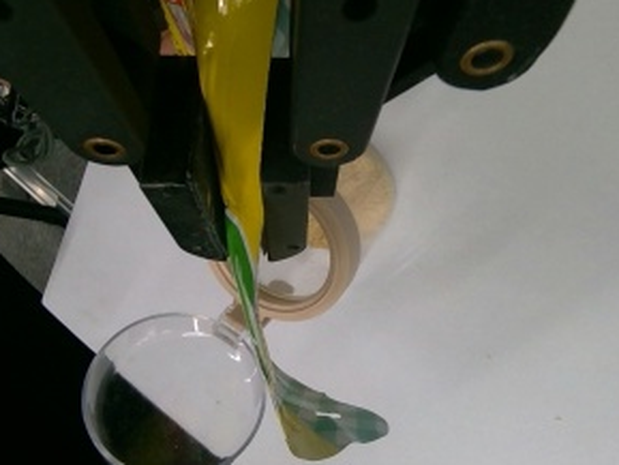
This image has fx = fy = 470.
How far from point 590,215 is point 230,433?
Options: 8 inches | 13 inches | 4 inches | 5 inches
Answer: 8 inches
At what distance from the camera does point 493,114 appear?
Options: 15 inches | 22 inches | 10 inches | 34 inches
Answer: 10 inches
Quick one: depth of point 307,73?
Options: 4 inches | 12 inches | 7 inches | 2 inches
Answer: 2 inches
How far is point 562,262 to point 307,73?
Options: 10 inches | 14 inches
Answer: 10 inches
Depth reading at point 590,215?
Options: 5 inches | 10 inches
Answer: 10 inches
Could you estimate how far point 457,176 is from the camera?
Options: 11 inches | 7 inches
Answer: 11 inches
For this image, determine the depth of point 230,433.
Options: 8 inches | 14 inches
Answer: 8 inches
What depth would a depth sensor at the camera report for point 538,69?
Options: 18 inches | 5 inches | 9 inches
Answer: 9 inches
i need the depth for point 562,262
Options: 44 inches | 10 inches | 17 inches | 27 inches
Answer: 10 inches
